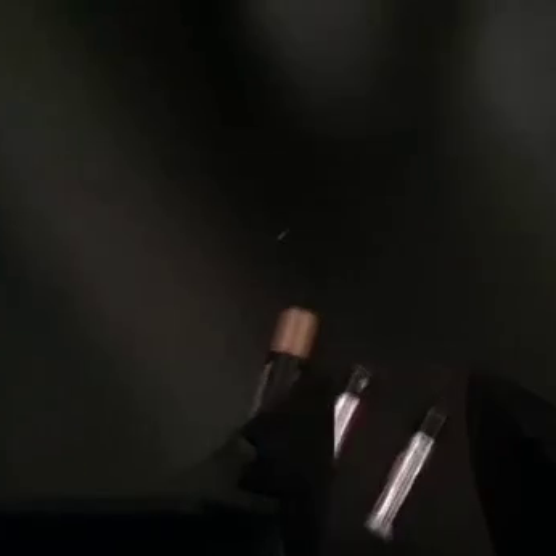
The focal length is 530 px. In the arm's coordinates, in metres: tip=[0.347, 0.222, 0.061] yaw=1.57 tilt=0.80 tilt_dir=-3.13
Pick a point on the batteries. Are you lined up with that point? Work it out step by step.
Batteries: pixel (404, 479)
Going straight down, the gripper lands at: (378, 442)
Gap right in the image ≈ 0.008 m
Gap up in the image ≈ -0.012 m
Image right, in the arm's axes = (cos(yaw), sin(yaw)) = (cos(1.57), sin(1.57)) = (0.001, 1.000)
Image up, in the arm's axes = (-sin(yaw), cos(yaw)) = (-1.000, 0.001)
Move = gap right · image right + gap up · image up = 0.008 · (0.001, 1.000) + (-0.012) · (-1.000, 0.001) = (0.012, 0.008) m
Goal = tip + move = (0.347, 0.222) + (0.012, 0.008) = (0.359, 0.230) m
Distance to move = √(0.012² + 0.008²) = 0.014 m
Lined up (within 0.02 m)? 0.014 < 0.02, so yes
